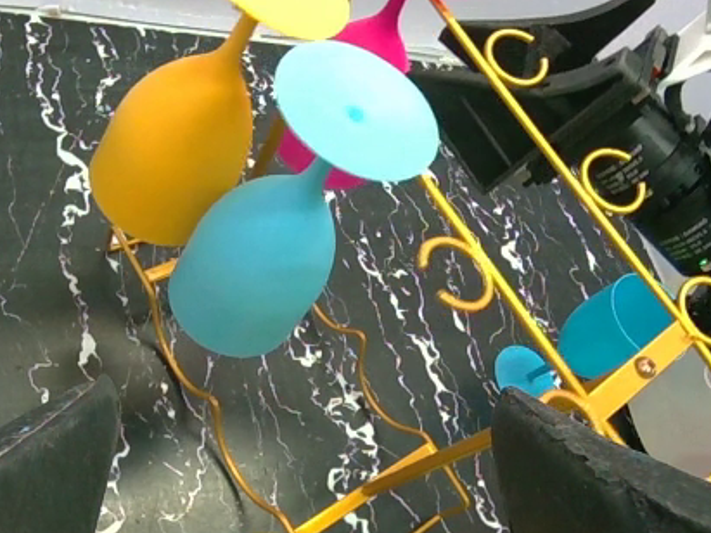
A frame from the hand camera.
i need the depth for the surface at (189, 340)
Measure in m. About 0.56 meters
Distance from the surface at (448, 108) to the surface at (217, 253) in m? About 0.15 meters
Camera-to-surface at (14, 256) range in m? About 0.53 meters
Please report the distance between the lens and the surface at (448, 108). Measure in m. About 0.38 meters
Has the surface at (217, 253) got more than 0.2 meters of space between it and the camera? Yes
Length of the straight line joining the surface at (402, 308) and the surface at (9, 0) in m? About 0.49 meters
Say whether the surface at (9, 0) sits closer to the lens than the surface at (218, 494) does. No
Could you work out the distance between the surface at (189, 340) and the surface at (14, 256) in m? About 0.16 meters
